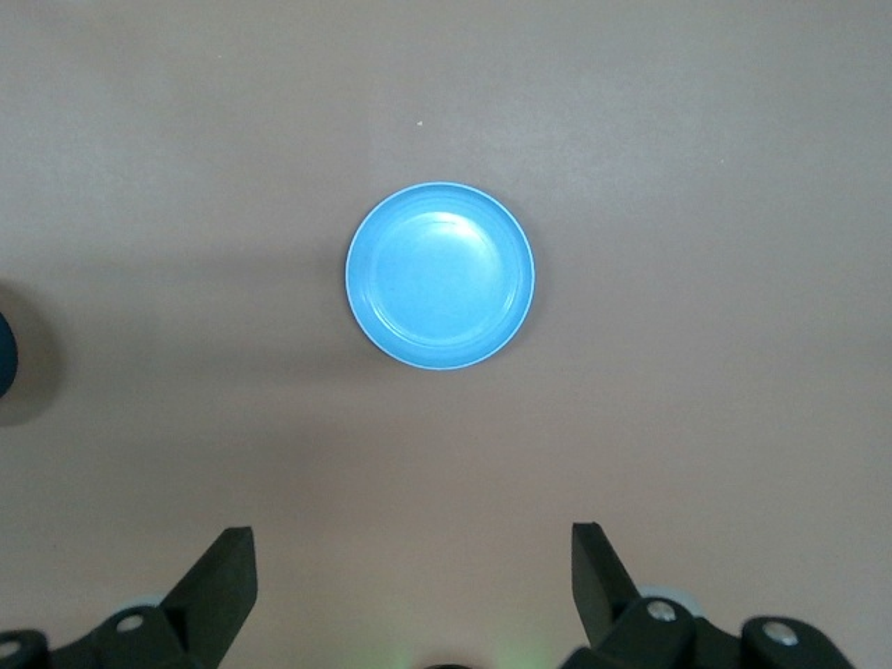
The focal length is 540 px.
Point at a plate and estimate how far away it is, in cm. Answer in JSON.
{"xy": [441, 275], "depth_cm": 57.7}
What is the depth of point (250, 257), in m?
0.583
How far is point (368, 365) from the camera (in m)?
0.612
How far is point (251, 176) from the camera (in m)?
0.561
